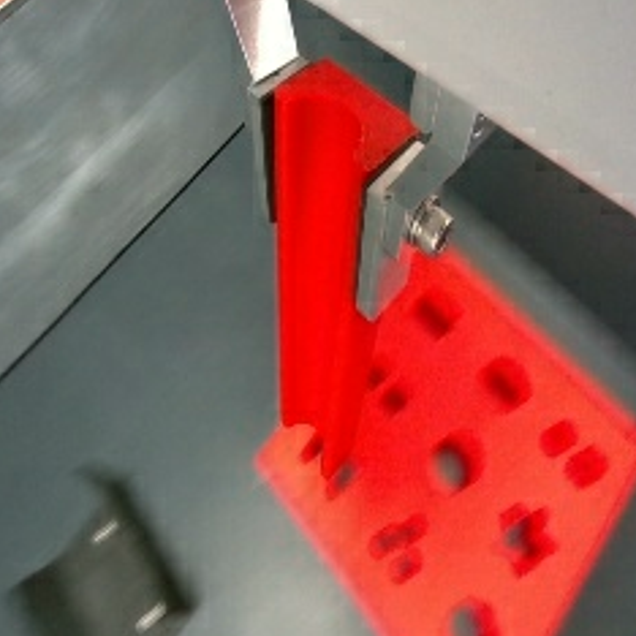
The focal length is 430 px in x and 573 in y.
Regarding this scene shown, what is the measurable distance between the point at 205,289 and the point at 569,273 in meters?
0.379

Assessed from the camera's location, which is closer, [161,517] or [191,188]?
[161,517]

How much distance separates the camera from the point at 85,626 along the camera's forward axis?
366mm

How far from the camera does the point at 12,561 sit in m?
0.393

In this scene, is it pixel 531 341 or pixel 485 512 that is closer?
pixel 485 512

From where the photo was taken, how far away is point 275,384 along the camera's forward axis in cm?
43.8

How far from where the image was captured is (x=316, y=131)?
0.132 metres

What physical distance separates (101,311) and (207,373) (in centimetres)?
14.3

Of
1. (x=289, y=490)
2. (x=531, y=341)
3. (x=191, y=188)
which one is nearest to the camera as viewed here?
(x=289, y=490)

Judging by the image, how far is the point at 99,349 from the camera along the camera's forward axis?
460 mm

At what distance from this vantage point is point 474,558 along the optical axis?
0.329 m

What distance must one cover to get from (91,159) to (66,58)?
0.081 meters

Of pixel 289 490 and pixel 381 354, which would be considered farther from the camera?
pixel 381 354

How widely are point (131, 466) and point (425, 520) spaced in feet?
0.928

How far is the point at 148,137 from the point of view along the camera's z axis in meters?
0.496

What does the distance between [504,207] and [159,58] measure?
40.9 centimetres

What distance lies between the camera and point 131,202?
0.494 metres

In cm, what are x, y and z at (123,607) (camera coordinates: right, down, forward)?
(-17.3, 19.4, 37.0)

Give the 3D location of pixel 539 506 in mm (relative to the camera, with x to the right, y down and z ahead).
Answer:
(177, 114, 339)

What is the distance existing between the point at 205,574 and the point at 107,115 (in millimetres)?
386

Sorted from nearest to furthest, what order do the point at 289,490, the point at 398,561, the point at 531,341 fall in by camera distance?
the point at 398,561 → the point at 289,490 → the point at 531,341

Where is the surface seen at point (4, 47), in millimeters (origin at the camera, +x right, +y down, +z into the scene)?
(-323, -209, 429)

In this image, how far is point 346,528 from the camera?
341 mm
